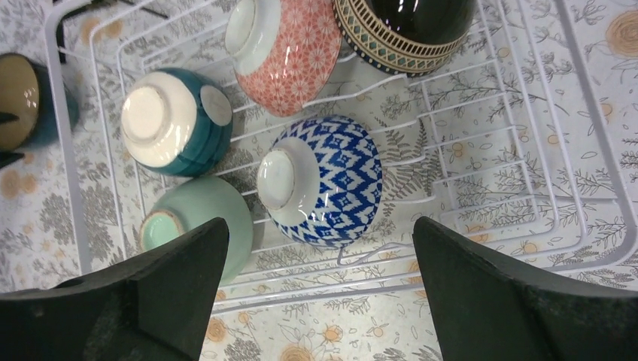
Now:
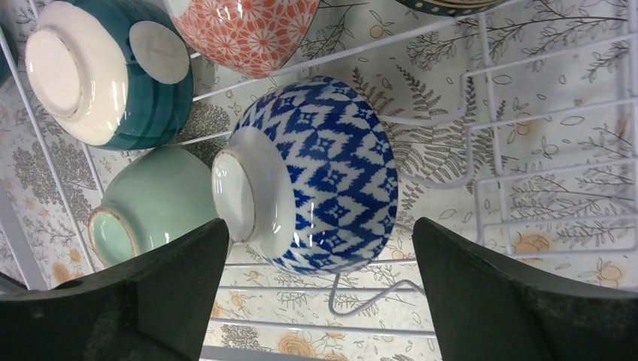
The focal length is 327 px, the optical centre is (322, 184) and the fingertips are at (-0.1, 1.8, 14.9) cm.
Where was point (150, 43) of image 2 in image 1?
[211, 98]
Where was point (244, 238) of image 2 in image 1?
[279, 207]
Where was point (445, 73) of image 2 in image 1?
[405, 121]
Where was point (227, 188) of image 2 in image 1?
[269, 174]
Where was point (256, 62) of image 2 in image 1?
[292, 101]
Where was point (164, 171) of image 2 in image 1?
[204, 189]
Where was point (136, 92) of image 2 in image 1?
[199, 128]
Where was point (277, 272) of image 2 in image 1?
[284, 283]
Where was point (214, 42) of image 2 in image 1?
[269, 88]
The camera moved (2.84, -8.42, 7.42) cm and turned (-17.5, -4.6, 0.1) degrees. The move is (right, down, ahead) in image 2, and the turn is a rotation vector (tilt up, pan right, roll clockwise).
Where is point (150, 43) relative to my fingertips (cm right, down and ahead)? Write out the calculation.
Match in image 1: (211, 98)
Lens distortion: small
With the camera's turn undone = (211, 98) rotated by (17.5, 4.6, -0.1) degrees = (226, -18)
Disparity in x = 226 - 150 = 76 px
Pixels from centre = 226 - 322 = -96 px
Depth = (focal length * move right - pixels from centre * move ahead) / disparity = (327 * 2.84 - (-96) * 7.42) / 76 = (928.68 - (-712.32)) / 76 = 1641 / 76 = 21.6 cm
Right of the camera ~ -11.5 cm
Down from the camera ~ -9.4 cm
From the fingertips = (right, down, depth) - fingertips = (-11.5, -9.4, 21.6) - (-0.1, 1.8, 14.9) = (-11.4, -11.2, 6.7) cm
If I closed now, would that point be between the fingertips? no
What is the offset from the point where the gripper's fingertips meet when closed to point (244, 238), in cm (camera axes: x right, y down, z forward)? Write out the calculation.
Match in image 1: (279, 207)
Lens distortion: small
With the camera's turn undone = (279, 207) rotated by (17.5, 4.6, -0.1) degrees = (305, 106)
Disparity in y = 106 - 238 = -132 px
Pixels from centre = 106 - 184 = -78 px
Depth = (focal length * move down - pixels from centre * move ahead) / disparity = (327 * (-8.42) - (-78) * 7.42) / (-132) = (-2753.34 - (-578.76)) / (-132) = -2174.58 / (-132) = 16.5 cm
Right of the camera = (x - centre x) * depth / focal length = (244 - 322) * 16.5 / 327 = -3.9 cm
Down from the camera = (y - centre y) * depth / focal length = (238 - 184) * 16.5 / 327 = 2.7 cm
From the fingertips = (right, down, depth) - fingertips = (-3.9, 2.7, 16.5) - (-0.1, 1.8, 14.9) = (-3.8, 0.9, 1.6) cm
If I closed now, would that point be between the fingertips? maybe
